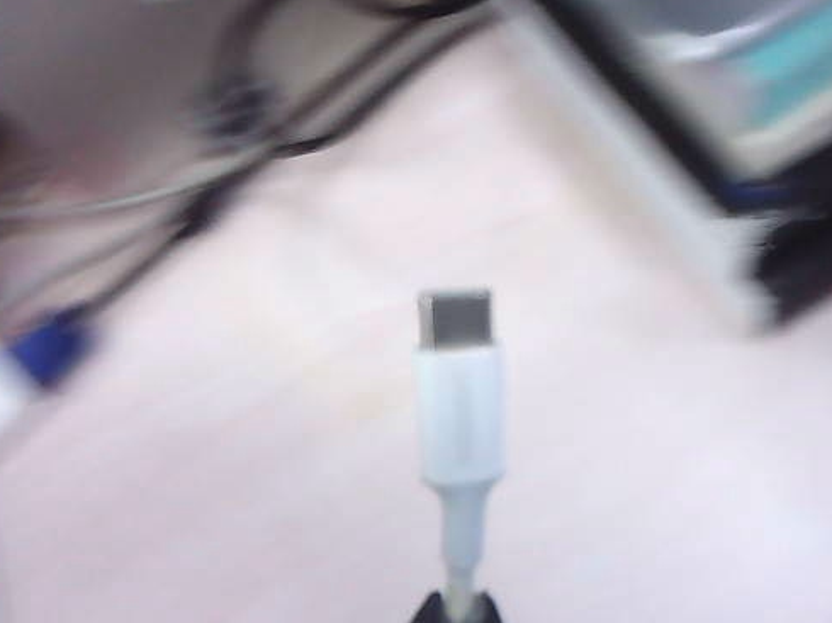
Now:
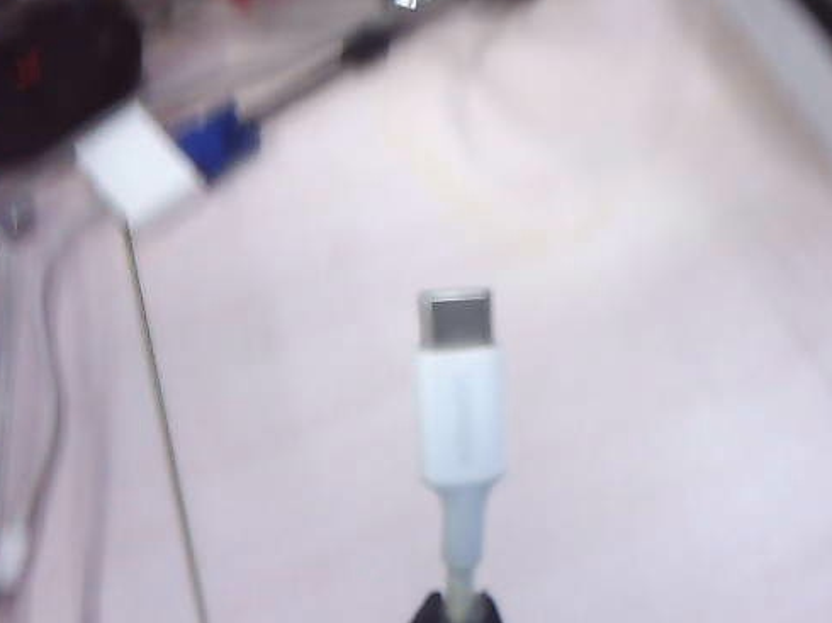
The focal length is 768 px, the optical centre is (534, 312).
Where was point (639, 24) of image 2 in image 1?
[472, 133]
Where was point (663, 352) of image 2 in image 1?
[529, 495]
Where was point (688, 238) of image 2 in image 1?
[544, 357]
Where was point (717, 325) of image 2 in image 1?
[584, 452]
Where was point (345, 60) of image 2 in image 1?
[177, 233]
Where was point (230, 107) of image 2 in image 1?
[59, 307]
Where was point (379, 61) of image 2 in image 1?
[211, 227]
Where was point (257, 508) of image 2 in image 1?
out of view
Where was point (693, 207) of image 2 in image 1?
[546, 322]
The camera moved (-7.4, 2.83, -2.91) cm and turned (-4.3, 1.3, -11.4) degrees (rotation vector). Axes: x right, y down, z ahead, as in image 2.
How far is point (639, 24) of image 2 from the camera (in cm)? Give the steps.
Same point in image 1: (472, 133)
Lens distortion: small
With the camera's turn undone = (472, 133) rotated by (4.3, -1.3, 11.4) degrees = (496, 60)
Disparity in x = 496 - 639 = -143 px
Pixels from centre = 496 - 534 = -38 px
Depth = (focal length * move right - pixels from centre * move ahead) / disparity = (768 * (-7.4) - (-38) * (-2.91)) / (-143) = (-5683.2 - 110.58) / (-143) = -5793.78 / (-143) = 40.5 cm
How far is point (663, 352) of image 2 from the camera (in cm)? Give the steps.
Same point in image 1: (529, 495)
Lens distortion: small
With the camera's turn undone = (529, 495) rotated by (4.3, -1.3, 11.4) degrees = (482, 429)
Disparity in x = 482 - 663 = -181 px
Pixels from centre = 482 - 534 = -52 px
Depth = (focal length * move right - pixels from centre * move ahead) / disparity = (768 * (-7.4) - (-52) * (-2.91)) / (-181) = (-5683.2 - 151.32) / (-181) = -5834.52 / (-181) = 32.2 cm
